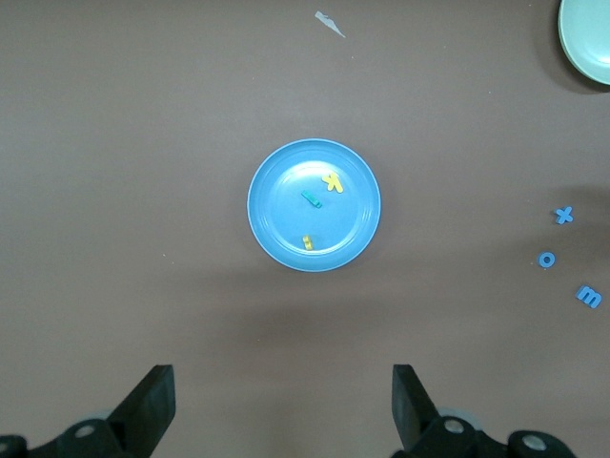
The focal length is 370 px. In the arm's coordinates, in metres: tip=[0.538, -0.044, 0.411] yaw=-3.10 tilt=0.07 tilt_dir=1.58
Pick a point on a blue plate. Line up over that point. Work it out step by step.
Blue plate: at (312, 226)
Spot straight below the gripper: (301, 230)
Gap right in the image: about 0.015 m
Gap up in the image: about 0.005 m
Image right, in the arm's axes = (cos(yaw), sin(yaw)) = (cos(-3.10), sin(-3.10)) = (-0.999, -0.042)
Image up, in the arm's axes = (-sin(yaw), cos(yaw)) = (0.042, -0.999)
Move = gap right * image right + gap up * image up = 0.015 * (-0.999, -0.042) + 0.005 * (0.042, -0.999) = (-0.015, -0.006) m
New position = tip + move = (0.538, -0.044) + (-0.015, -0.006) = (0.523, -0.050) m
Distance to move = sqrt((-0.015)^2 + (-0.006)^2) = 0.016 m
Lined up before the move (within 0.02 m)? 0.016 < 0.02, so yes
